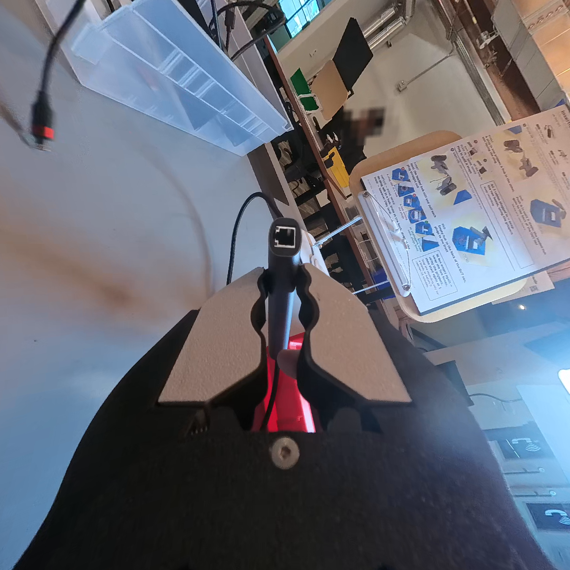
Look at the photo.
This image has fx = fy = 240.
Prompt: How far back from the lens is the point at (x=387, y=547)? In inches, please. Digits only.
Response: 1.5

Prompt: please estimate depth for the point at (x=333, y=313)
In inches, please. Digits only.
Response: 3.7

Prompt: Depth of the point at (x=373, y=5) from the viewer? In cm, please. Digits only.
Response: 388.3

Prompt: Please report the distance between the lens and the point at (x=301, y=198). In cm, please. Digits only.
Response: 209.8

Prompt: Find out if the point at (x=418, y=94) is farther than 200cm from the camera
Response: Yes

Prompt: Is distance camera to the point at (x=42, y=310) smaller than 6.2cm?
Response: No

